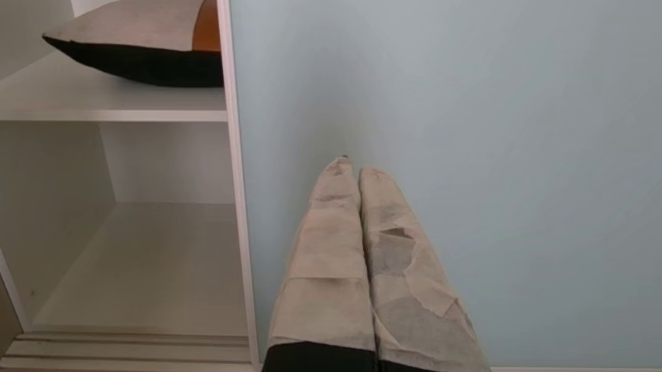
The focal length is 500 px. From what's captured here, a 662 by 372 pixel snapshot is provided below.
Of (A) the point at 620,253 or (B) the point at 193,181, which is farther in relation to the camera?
(B) the point at 193,181

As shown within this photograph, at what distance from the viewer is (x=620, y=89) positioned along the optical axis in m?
0.665

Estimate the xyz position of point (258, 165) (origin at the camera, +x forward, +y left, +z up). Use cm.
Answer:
(68.4, 10.1, 2.7)

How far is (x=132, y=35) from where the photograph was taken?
0.728m

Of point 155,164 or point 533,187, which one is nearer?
point 533,187

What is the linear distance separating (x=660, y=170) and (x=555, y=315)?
0.285m

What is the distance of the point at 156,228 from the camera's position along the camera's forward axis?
1.171m

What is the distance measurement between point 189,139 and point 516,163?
31.07 inches

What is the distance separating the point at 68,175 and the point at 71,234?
122 millimetres

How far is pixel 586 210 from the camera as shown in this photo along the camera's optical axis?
0.752m

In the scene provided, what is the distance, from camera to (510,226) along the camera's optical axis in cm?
75.6

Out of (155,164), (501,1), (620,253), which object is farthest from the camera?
(155,164)

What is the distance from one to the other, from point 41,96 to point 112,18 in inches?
7.13

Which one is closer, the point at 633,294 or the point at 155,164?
the point at 633,294

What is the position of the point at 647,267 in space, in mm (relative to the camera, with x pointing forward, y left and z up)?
(810, -509, -133)

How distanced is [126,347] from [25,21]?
24.10 inches

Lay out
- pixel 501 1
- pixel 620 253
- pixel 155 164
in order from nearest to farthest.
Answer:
1. pixel 501 1
2. pixel 620 253
3. pixel 155 164

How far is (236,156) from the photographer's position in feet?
2.174

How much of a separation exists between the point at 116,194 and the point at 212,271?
14.40 inches

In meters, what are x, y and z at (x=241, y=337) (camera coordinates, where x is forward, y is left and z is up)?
(0.913, 0.169, -0.285)

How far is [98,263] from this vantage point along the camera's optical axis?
1057 mm

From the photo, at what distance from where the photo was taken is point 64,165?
3.202ft

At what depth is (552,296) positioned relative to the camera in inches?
32.59
